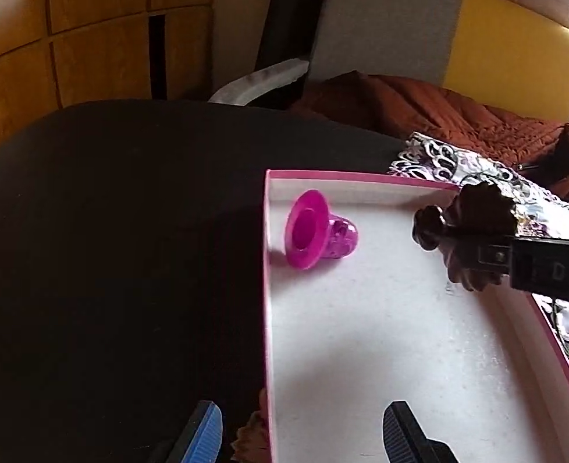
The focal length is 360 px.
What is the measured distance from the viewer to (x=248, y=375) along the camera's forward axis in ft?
0.624

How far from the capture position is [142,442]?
0.506 ft

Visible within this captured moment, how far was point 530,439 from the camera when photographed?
0.493 ft

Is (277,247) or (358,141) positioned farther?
(358,141)

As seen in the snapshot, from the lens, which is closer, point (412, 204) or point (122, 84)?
point (412, 204)

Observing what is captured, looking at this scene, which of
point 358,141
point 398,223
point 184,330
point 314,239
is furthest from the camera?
point 358,141

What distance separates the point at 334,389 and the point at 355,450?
3.7 cm

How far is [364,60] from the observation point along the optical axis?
0.915 metres

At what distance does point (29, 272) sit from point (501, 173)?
55.1 centimetres

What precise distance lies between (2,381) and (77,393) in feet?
0.230

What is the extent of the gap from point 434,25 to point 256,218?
2.839 ft

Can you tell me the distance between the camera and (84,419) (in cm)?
16.1

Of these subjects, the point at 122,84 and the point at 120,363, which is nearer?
the point at 120,363

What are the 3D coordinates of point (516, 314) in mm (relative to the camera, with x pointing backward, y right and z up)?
(-220, 172, -53)

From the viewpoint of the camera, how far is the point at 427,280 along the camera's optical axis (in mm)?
256

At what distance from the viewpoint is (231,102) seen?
66.9 centimetres

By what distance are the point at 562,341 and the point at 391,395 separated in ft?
0.580

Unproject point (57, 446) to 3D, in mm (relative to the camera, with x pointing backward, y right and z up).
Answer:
(-145, -132, -111)

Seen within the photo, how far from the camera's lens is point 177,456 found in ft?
0.245

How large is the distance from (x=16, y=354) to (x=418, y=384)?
272 millimetres

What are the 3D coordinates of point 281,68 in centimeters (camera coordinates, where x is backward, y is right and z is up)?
(-87.2, -1.1, 43.1)

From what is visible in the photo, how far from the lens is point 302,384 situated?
18.5cm

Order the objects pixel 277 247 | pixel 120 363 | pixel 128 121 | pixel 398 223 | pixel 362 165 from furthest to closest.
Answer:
pixel 128 121, pixel 362 165, pixel 398 223, pixel 277 247, pixel 120 363
